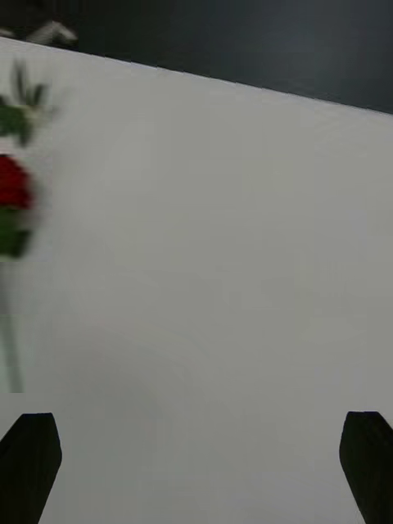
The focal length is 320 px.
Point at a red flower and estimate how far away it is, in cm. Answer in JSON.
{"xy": [14, 184], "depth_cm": 40.8}
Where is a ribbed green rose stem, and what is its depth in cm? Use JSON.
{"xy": [12, 382], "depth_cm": 40.7}
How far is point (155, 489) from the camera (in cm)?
33.1
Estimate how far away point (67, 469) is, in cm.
36.5
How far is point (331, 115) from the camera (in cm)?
33.6
